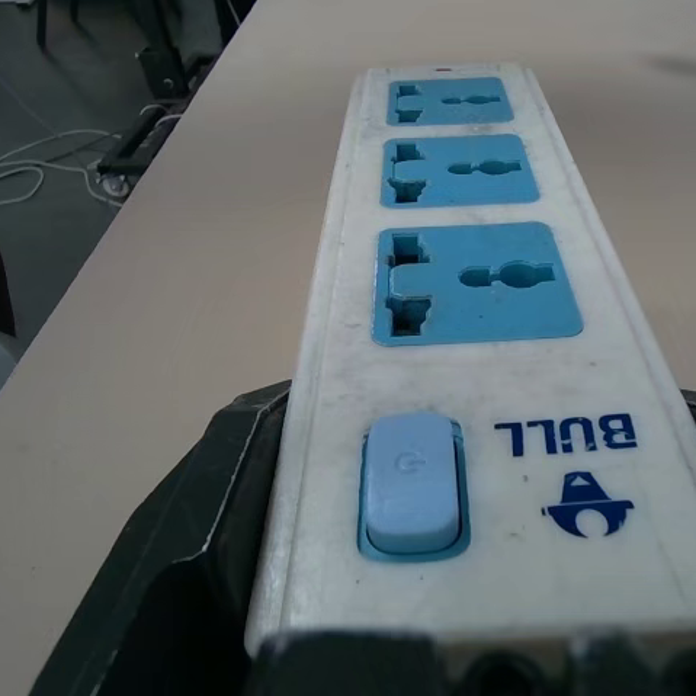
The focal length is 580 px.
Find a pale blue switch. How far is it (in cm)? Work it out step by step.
Pixel: (410, 471)
Edge pixels: (411, 413), (411, 552)
Size in pixels = 552 - 413 = 139 px
Real size ≈ 1.6 cm
Depth = focal length · real size / size in pixels = 580 · 1.6 / 139 = 6.7 cm
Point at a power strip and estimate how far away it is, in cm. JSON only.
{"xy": [487, 397], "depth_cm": 7.4}
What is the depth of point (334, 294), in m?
0.092
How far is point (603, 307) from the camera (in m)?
0.087
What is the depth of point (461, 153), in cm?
12.5
